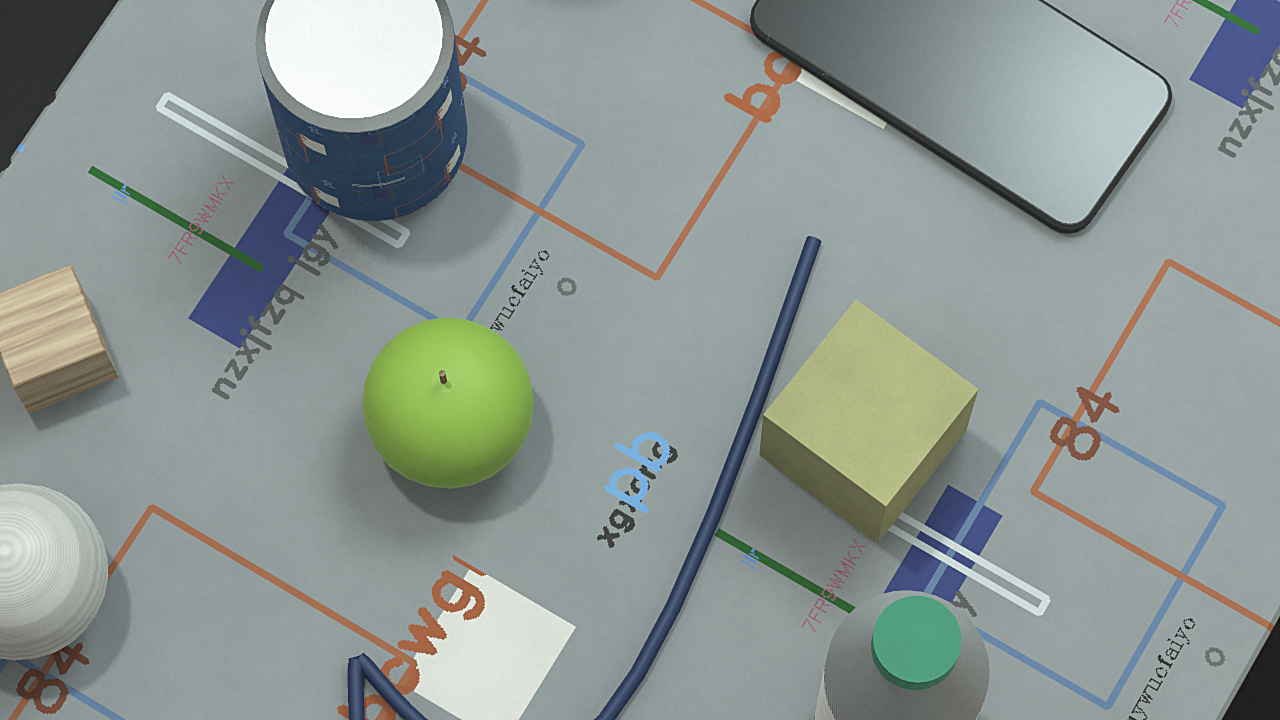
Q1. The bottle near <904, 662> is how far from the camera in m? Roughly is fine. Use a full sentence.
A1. The distance from the camera to the bottle near <904, 662> is 1.3m.

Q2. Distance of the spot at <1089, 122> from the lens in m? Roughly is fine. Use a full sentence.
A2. Measured from the camera, the spot at <1089, 122> is 1.5m away.

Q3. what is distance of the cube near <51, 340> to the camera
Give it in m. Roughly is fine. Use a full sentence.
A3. The range from the camera to the cube near <51, 340> is 1.4m.

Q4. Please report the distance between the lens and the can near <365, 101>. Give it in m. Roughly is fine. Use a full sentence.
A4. The can near <365, 101> appears at a camera distance of 1.4m.

